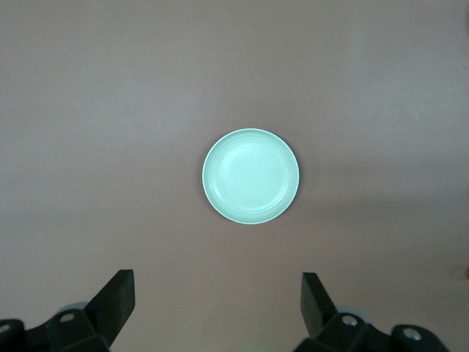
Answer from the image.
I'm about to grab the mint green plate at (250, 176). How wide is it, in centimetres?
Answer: ~20.1 cm
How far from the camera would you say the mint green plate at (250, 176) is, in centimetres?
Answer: ~60.8 cm
